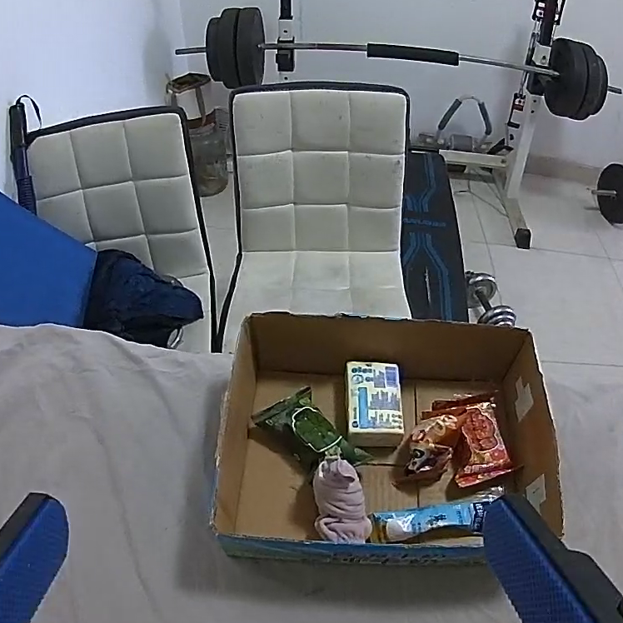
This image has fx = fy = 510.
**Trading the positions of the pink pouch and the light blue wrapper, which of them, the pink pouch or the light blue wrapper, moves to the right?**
The pink pouch

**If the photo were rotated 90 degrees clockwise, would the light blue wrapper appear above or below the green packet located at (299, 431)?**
Below

